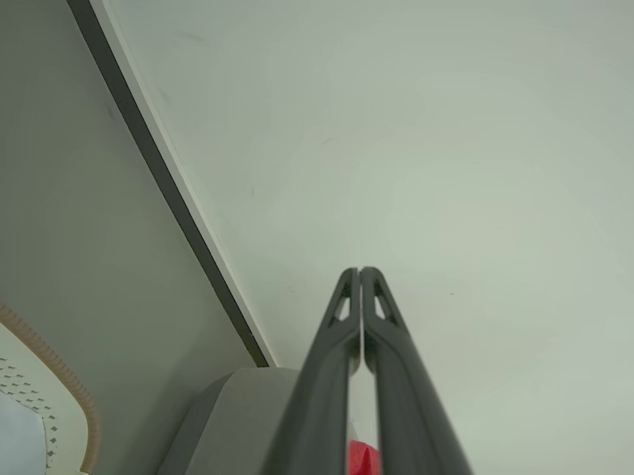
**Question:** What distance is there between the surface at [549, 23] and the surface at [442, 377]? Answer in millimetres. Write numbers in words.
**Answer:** Eight hundred eighty-nine millimetres

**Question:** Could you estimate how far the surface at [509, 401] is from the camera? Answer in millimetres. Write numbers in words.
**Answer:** Nine hundred thirty-six millimetres

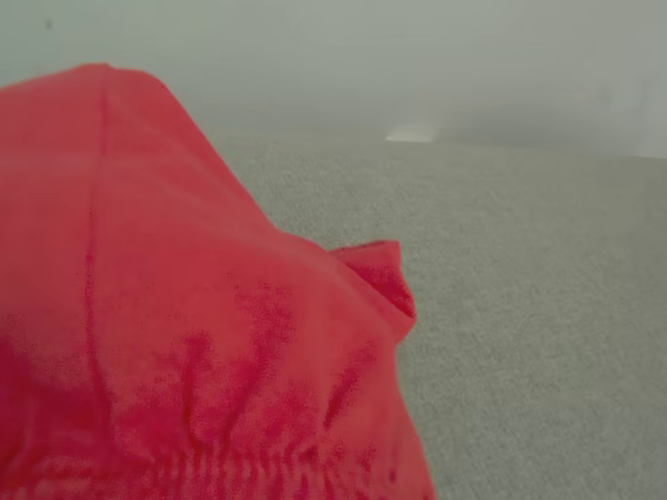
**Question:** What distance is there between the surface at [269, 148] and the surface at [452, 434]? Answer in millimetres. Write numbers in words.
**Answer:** One hundred fifty-five millimetres

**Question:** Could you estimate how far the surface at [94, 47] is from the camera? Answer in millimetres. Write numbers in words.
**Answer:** Four hundred two millimetres

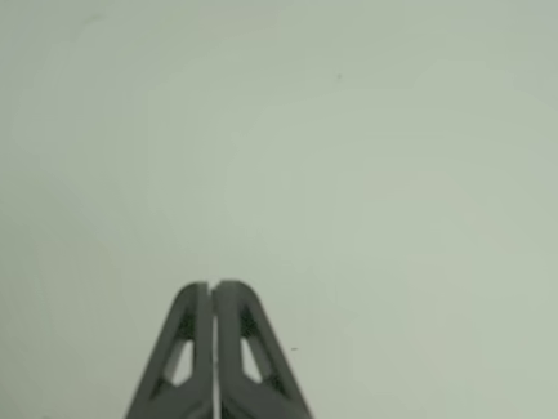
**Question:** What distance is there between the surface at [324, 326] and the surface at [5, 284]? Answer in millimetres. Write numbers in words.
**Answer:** Three hundred ninety-eight millimetres

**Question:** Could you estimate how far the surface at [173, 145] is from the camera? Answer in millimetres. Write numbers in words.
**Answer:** Six hundred fifty-five millimetres

